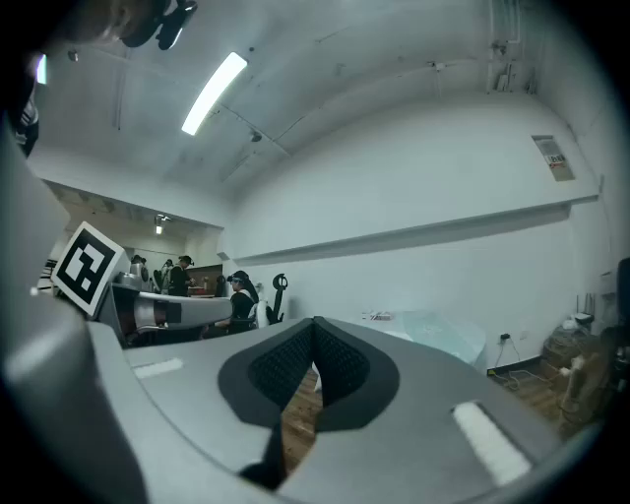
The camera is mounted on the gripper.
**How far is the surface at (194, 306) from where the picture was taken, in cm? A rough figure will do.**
11 cm.

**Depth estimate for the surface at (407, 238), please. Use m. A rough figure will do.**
1.28 m.

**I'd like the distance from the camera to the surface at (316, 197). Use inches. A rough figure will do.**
69 in.

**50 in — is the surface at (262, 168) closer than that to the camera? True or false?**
False.

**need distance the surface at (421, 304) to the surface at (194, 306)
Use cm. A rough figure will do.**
153 cm.

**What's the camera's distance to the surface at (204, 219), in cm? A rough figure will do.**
243 cm.

